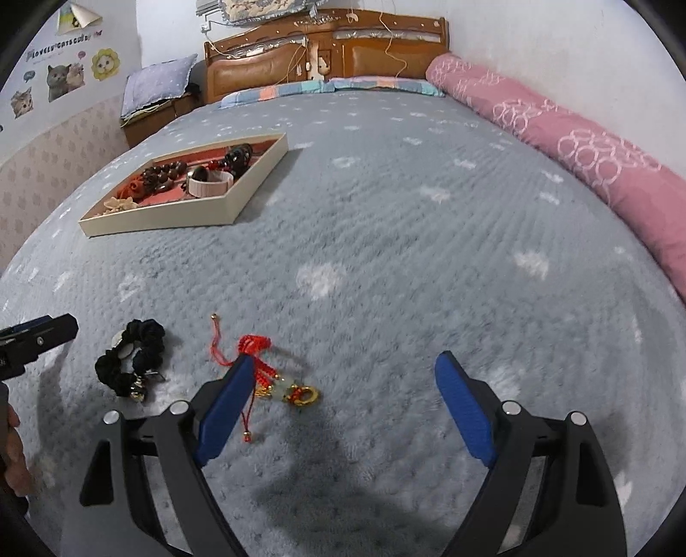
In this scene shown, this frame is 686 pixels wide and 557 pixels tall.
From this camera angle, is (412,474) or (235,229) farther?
(235,229)

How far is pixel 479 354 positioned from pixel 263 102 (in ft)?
4.682

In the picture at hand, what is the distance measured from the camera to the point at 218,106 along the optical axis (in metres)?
1.197

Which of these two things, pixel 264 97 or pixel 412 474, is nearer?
pixel 412 474

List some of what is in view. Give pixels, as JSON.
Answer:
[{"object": "red cord bracelet", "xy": [257, 363]}, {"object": "black scrunchie", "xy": [131, 359]}]

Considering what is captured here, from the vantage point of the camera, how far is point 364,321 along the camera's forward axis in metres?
0.165

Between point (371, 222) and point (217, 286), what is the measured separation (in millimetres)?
149

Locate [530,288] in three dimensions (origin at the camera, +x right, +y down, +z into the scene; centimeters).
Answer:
(14.6, 0.5, 17.0)

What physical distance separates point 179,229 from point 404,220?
0.826ft

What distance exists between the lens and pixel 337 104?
2.720 feet

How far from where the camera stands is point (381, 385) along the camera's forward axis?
0.132m

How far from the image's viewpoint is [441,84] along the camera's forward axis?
110.0cm

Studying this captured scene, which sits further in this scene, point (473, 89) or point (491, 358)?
point (473, 89)

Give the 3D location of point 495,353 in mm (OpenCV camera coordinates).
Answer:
(92, 44, 137)

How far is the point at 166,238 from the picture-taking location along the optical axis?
0.254 meters

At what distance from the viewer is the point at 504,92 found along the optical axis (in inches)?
25.72

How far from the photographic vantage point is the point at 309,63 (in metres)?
1.334

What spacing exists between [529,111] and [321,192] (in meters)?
0.732
